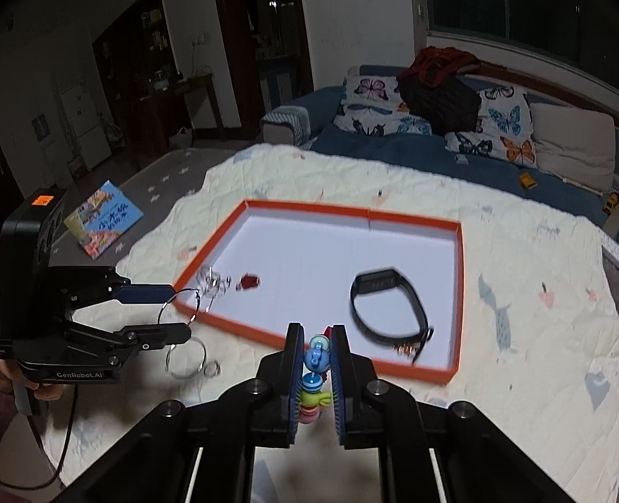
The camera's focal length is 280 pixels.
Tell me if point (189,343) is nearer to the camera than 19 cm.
no

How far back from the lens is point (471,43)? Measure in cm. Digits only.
143.1

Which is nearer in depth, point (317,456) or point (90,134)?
point (317,456)

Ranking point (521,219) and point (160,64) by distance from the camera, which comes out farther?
point (160,64)

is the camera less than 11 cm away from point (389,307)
no

